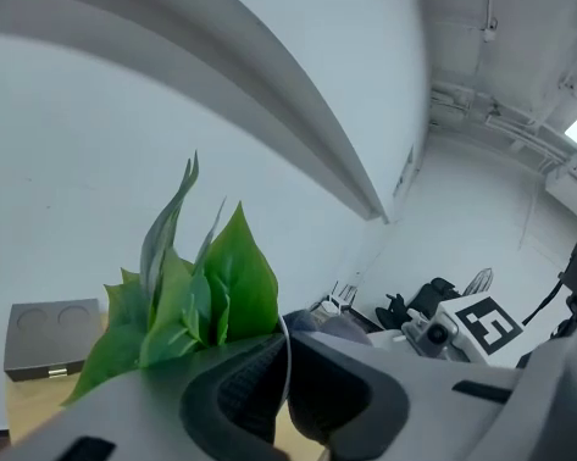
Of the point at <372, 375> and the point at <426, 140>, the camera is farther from the point at <426, 140>.
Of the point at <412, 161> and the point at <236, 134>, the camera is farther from the point at <412, 161>.
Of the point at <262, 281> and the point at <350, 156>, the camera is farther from the point at <350, 156>.
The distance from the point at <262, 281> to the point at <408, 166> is 215.8 cm.
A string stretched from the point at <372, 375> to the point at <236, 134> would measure 56.4 cm.
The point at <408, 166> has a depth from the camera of 170.5 cm.
